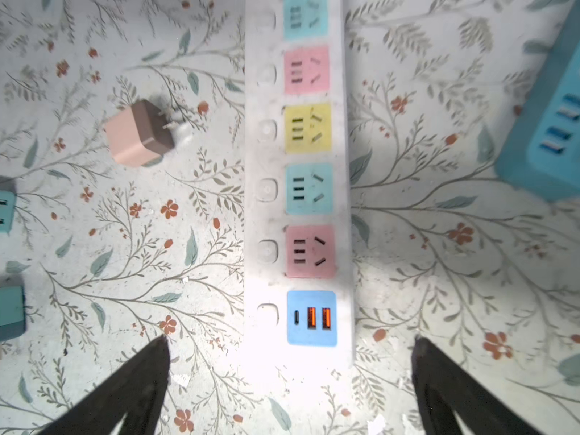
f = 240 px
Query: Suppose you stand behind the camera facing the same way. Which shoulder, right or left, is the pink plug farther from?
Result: right
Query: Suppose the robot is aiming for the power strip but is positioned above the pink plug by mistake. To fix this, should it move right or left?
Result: right
